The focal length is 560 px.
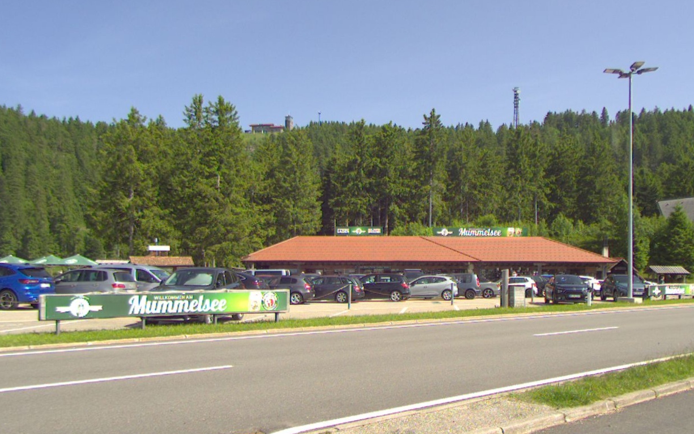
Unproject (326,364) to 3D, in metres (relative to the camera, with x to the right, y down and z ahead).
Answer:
(-0.31, 2.11, 8.15)

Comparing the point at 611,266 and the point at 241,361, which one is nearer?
the point at 241,361

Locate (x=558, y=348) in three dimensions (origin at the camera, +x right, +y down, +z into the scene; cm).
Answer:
(386, 231, 1008)

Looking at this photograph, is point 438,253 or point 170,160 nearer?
point 438,253

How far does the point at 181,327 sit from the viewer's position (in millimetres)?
12042

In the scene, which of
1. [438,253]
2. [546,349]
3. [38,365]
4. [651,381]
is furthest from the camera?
[438,253]

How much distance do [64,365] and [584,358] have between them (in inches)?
314

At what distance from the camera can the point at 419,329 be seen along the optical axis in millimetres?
12971

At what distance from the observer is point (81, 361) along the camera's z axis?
8.26 meters

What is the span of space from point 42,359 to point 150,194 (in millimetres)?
60493

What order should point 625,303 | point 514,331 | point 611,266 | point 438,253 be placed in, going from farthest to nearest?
point 611,266 > point 438,253 > point 625,303 > point 514,331

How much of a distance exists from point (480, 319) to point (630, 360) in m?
6.77

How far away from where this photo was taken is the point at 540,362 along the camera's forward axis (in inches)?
342

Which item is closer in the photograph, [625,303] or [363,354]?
[363,354]

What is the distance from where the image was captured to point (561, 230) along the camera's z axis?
246ft

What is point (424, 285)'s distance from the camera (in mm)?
32897

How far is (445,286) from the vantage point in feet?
108

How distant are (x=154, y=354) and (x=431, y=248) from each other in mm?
53741

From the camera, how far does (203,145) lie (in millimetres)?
62757

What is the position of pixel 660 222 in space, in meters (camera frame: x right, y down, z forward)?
(39.34, 0.83, 71.13)

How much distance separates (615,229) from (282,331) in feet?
223

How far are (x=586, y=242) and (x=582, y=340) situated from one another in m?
64.8

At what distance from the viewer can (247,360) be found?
8.46 meters
